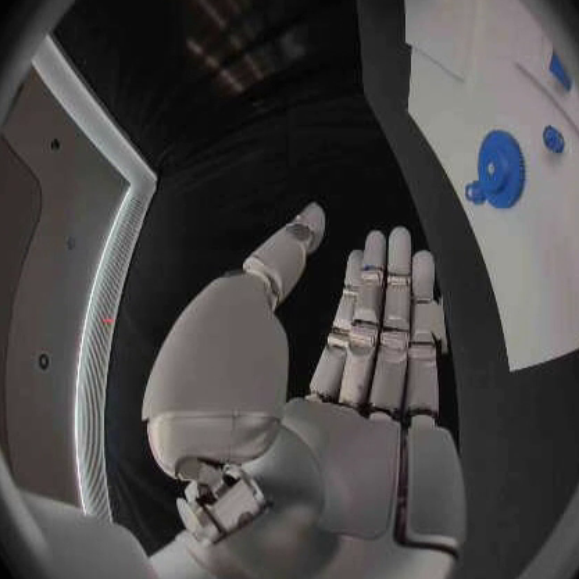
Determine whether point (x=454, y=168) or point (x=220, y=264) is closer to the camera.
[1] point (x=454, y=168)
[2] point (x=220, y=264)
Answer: 1
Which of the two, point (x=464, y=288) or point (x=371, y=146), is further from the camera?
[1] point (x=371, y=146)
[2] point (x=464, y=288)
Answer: 1
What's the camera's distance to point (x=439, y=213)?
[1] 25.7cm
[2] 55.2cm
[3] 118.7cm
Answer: 1
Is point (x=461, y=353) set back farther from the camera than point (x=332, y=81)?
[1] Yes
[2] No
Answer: 2
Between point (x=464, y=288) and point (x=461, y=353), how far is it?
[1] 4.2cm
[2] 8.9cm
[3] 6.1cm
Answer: 2
